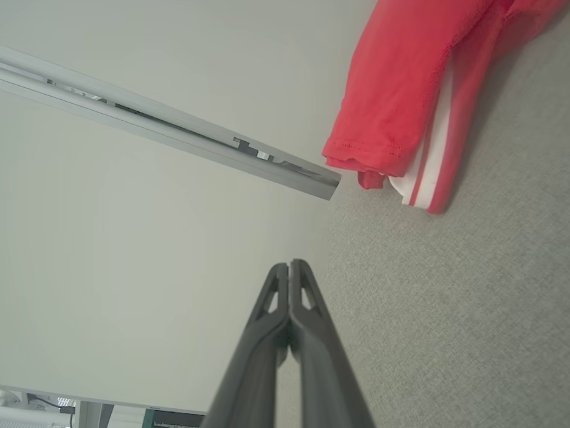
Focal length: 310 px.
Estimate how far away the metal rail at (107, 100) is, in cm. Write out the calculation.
Actual size ≈ 7.4 cm
Endpoints: (100, 122), (112, 85)
Apparent size = √((112 − 100)² + (122 − 85)²) = 39 px
Depth = focal length × actual size ÷ apparent size = 310 × 7.4 ÷ 39 = 58.8 cm
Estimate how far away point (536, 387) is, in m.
0.128
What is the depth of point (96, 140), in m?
0.618
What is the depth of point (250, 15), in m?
0.542
